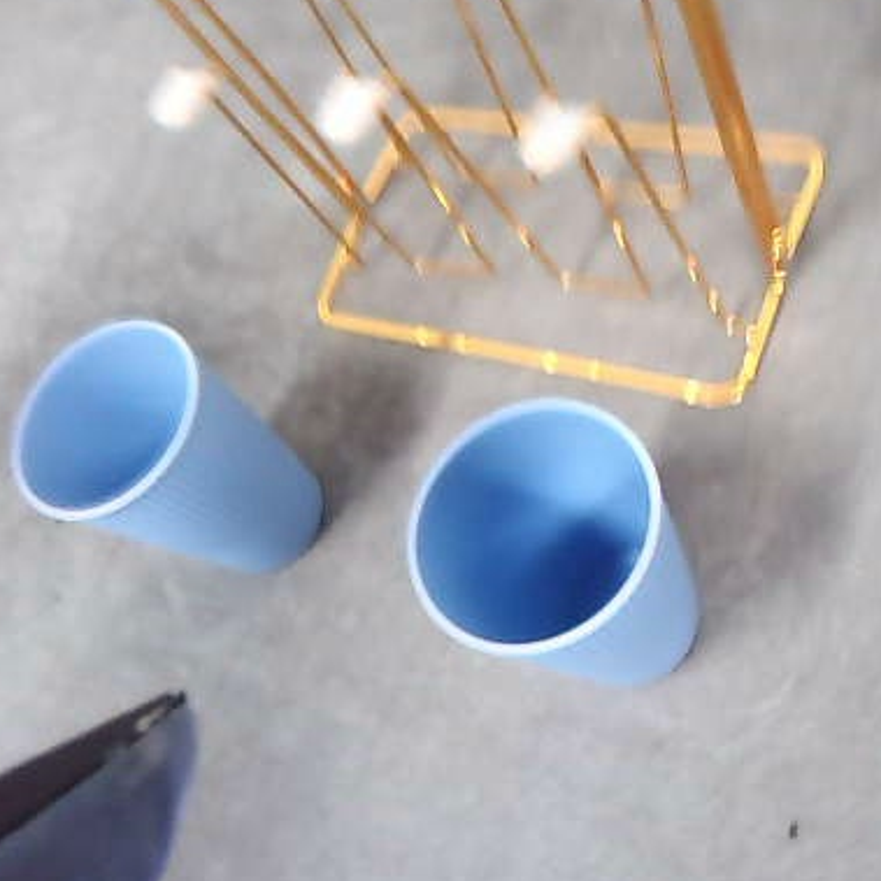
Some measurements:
Question: From the camera, how far is the blue cup at pixel x=135, y=442 in cm? Answer in JSON.
Answer: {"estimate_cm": 44.9}

Question: What would you say the width of the blue cup at pixel x=135, y=442 is in cm? Answer in JSON.
Answer: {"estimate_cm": 7.3}

